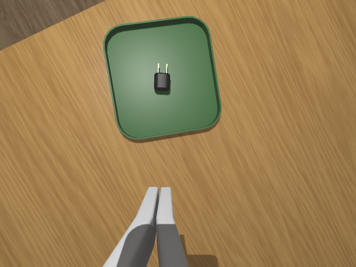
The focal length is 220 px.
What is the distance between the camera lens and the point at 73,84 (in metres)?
0.339

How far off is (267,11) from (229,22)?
0.221ft

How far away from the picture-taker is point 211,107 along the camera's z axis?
35.5 cm

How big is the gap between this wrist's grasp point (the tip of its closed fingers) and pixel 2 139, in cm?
34.6

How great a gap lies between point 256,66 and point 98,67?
0.257 metres

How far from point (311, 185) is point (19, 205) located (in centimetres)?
47.9

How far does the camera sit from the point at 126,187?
1.147 ft

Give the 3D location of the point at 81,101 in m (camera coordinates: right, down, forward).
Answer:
(-0.152, -0.050, 0.340)

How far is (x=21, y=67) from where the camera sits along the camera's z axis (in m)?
0.331

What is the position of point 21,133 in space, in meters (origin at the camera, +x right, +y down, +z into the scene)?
(-0.240, 0.000, 0.334)

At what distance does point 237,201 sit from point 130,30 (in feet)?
1.073

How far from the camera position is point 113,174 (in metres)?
0.347

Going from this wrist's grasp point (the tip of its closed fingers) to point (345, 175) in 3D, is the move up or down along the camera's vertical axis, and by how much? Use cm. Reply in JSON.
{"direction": "down", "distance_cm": 4.1}

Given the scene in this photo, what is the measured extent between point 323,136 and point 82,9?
40.56 inches

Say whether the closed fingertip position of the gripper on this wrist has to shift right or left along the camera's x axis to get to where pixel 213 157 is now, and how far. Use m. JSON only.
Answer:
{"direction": "right", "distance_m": 0.068}

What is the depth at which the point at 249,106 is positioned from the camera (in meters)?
0.364

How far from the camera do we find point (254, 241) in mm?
370

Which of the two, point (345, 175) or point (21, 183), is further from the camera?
point (345, 175)

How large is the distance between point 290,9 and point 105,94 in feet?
1.105

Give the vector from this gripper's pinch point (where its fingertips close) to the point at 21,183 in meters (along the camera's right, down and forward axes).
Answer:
(-0.233, 0.046, 0.232)

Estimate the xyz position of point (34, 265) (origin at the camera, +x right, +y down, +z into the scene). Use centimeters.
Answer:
(-22.5, 20.7, 34.0)

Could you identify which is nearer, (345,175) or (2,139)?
(2,139)

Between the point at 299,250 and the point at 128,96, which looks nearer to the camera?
the point at 128,96

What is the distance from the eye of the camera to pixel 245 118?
1.192 feet

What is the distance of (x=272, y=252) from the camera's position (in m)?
0.373
